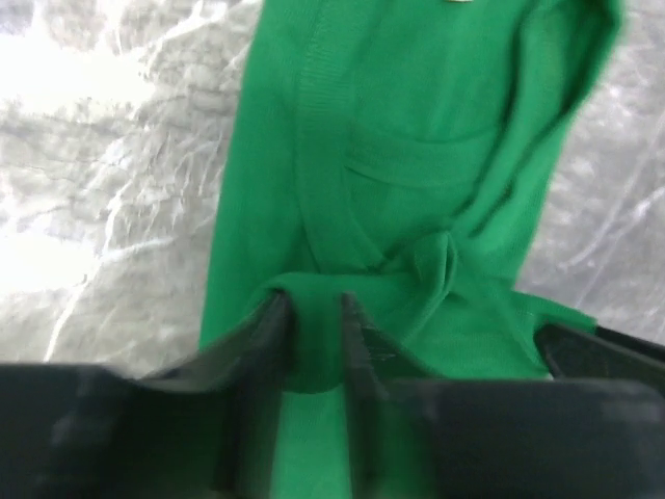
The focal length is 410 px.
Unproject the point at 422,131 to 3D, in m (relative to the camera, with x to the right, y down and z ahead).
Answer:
(0.046, -0.061, 0.204)

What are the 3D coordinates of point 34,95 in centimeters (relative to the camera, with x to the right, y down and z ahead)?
(-10.9, -5.8, 14.8)

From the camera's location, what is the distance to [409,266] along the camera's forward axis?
21.3cm

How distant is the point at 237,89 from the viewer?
17.2cm

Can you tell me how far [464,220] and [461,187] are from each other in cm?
1.9

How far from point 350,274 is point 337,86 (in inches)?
3.33

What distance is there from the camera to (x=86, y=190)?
163 mm

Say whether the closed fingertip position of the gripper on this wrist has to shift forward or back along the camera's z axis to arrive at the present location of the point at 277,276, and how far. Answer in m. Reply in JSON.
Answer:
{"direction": "forward", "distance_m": 0.028}

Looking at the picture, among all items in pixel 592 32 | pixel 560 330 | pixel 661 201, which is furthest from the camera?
pixel 661 201

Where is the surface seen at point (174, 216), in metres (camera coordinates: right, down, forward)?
(-0.069, -0.016, 0.178)

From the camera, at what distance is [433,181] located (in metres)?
0.214

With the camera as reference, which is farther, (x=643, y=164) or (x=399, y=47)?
(x=643, y=164)

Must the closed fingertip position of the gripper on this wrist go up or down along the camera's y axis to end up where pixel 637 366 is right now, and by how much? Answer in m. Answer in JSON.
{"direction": "down", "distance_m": 0.026}

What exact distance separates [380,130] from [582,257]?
0.190 m

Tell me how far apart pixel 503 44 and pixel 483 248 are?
109 millimetres

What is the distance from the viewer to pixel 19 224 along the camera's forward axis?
158 mm

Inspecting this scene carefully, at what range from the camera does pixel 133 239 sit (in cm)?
17.5

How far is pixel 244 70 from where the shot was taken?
162mm

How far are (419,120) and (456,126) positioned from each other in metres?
0.024

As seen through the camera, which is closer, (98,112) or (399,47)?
(98,112)

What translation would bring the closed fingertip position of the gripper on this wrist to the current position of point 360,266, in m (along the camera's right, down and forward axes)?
(0.020, -0.011, 0.053)

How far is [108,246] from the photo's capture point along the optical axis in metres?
0.172

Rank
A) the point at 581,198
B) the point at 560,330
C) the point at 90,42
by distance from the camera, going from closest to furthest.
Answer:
1. the point at 90,42
2. the point at 560,330
3. the point at 581,198

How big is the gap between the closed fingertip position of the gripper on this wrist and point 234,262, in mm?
52

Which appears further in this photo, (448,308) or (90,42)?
(448,308)

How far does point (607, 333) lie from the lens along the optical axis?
190 mm
